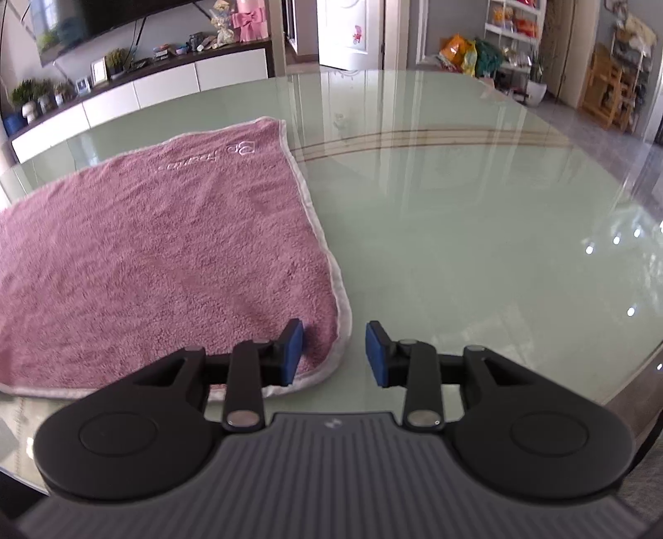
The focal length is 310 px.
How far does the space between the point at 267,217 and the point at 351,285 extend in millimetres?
85

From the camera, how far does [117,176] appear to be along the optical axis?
29.2 cm

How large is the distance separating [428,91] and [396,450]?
0.55 m

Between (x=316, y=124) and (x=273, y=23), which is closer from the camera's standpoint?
(x=316, y=124)

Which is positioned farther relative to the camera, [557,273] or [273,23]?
[273,23]

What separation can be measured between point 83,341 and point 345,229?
0.682 feet

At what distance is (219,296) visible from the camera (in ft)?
0.59

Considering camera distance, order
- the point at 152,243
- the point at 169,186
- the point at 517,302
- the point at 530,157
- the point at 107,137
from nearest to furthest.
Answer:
the point at 517,302, the point at 152,243, the point at 169,186, the point at 530,157, the point at 107,137

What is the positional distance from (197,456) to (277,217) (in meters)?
0.19

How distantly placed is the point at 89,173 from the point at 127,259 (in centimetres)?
23.5

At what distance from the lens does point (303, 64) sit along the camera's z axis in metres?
2.38

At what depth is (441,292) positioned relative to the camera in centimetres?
18.7

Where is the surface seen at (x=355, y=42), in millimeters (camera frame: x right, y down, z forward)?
(166, -1658, 1966)

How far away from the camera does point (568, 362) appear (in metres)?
0.15

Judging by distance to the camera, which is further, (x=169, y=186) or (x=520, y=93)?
(x=520, y=93)

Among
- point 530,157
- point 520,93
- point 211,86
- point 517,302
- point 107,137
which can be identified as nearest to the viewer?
point 517,302

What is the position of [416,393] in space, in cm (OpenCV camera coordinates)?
(1.9, 3.2, 6.6)

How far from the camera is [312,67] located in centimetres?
231.7

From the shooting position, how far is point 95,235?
0.742 feet

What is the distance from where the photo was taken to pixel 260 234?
0.21 metres

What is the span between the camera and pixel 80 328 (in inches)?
6.21

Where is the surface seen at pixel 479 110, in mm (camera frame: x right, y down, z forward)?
(231, -232, 410)

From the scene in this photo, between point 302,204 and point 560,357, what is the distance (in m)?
0.22
